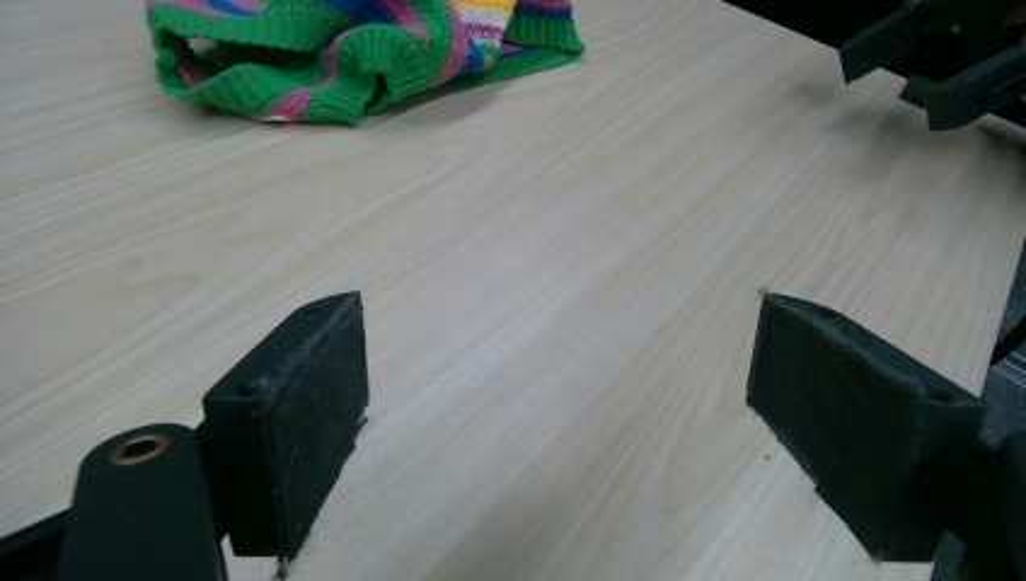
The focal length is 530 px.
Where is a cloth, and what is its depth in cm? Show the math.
Location: (315, 61)
Opposite edges: (158, 62), (562, 62)
Apparent size = 562 − 158 = 404 px
Real size ≈ 21.4 cm
Distance = focal length × real size / apparent size = 530 × 21.4 / 404 = 28.1 cm
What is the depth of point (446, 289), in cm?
20.0
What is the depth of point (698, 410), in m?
0.18
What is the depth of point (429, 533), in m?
0.14
